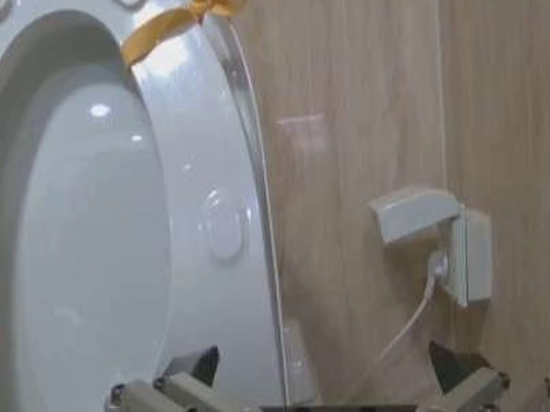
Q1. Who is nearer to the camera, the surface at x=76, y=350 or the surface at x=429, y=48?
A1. the surface at x=76, y=350

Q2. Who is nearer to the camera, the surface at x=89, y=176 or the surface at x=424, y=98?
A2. the surface at x=89, y=176

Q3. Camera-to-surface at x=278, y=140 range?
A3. 69.4 cm

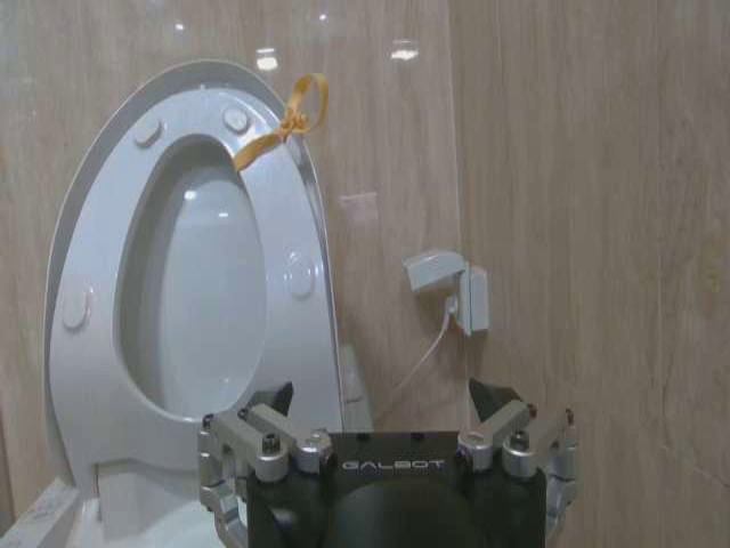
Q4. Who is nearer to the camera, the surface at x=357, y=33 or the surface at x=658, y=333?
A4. the surface at x=658, y=333

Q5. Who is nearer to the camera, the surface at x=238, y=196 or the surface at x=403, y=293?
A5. the surface at x=238, y=196

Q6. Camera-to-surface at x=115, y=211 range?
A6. 50.6 cm

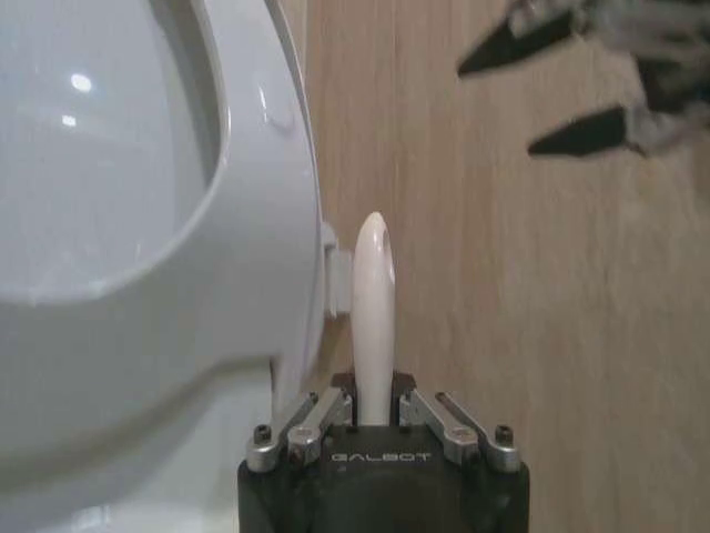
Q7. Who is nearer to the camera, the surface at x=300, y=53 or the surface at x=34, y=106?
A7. the surface at x=34, y=106

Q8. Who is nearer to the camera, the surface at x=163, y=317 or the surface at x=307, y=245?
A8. the surface at x=163, y=317

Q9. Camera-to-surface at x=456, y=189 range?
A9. 56.3 cm

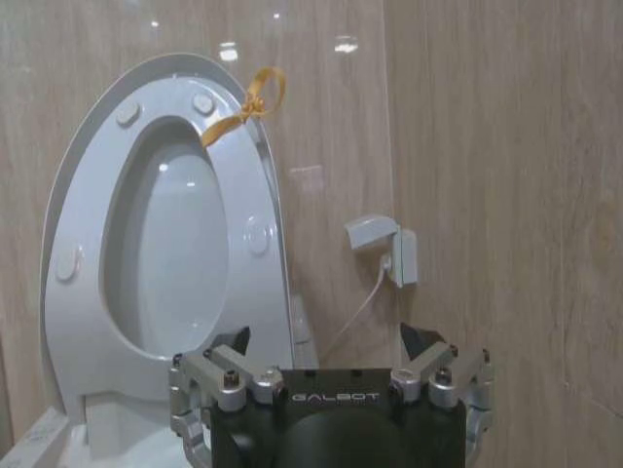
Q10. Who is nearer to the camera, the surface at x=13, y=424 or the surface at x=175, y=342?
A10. the surface at x=175, y=342

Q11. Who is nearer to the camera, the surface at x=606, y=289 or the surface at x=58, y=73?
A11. the surface at x=606, y=289

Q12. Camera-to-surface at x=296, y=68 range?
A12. 81.5 cm

